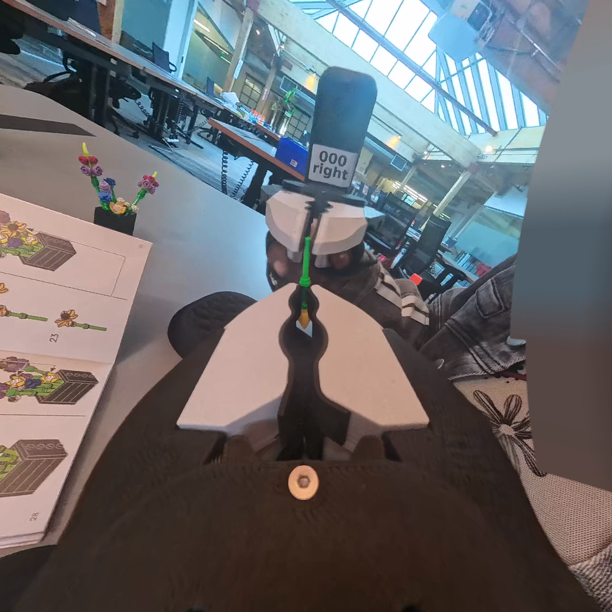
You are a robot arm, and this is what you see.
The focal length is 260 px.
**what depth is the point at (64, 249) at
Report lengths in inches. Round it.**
7 in.

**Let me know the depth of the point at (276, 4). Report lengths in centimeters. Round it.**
495 cm.

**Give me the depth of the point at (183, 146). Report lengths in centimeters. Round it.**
395 cm.

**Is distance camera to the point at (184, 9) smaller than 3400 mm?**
No.

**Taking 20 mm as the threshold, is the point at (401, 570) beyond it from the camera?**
Yes.

